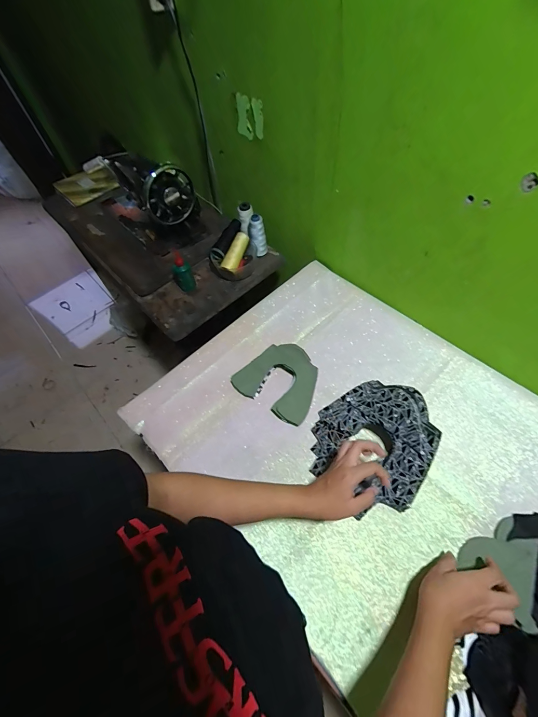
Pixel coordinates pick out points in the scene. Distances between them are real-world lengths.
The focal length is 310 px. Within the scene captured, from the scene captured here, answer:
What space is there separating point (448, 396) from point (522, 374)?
5.48 inches

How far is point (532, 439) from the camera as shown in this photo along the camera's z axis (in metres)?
0.57

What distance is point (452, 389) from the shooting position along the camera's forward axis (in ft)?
2.07

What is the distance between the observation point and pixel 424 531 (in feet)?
1.66

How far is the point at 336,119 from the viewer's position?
55.9cm

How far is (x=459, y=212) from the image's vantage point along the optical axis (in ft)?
1.65

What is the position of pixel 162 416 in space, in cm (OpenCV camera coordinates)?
(-21.7, 11.9, 64.0)

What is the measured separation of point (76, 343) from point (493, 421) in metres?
2.05

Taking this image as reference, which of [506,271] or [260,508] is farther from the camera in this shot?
[506,271]

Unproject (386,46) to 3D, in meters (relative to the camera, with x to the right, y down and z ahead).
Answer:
(0.165, -0.440, 0.443)

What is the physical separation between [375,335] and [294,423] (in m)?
0.28

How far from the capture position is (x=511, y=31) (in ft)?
1.12

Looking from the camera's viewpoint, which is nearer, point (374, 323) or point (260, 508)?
point (260, 508)

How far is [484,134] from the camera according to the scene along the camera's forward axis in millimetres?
422

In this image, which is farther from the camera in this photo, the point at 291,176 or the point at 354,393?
the point at 291,176

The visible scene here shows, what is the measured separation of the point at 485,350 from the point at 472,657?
50.0 centimetres

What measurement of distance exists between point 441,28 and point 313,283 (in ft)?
1.58

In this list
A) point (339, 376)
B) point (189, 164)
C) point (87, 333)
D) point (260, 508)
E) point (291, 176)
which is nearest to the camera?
point (260, 508)

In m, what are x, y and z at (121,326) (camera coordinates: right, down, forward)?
(-0.764, -0.168, 1.630)

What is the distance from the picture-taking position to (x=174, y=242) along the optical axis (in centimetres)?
90.0

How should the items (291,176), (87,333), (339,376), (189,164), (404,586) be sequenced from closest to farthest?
(404,586) → (339,376) → (291,176) → (189,164) → (87,333)

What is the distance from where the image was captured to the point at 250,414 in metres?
0.64

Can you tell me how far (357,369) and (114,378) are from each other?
1.28 metres
